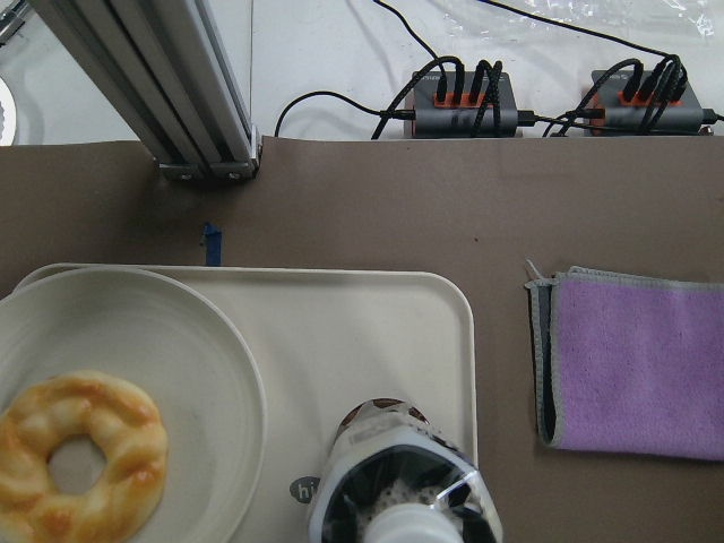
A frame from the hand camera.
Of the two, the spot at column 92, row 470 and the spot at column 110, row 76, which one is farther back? The spot at column 92, row 470
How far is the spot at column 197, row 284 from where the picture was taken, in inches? 14.0 in
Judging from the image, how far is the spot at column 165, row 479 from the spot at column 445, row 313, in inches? 8.0 in
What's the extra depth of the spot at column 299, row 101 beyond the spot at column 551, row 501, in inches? 6.7 in
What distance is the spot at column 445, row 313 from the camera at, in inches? 14.2 in
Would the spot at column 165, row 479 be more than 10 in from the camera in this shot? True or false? True
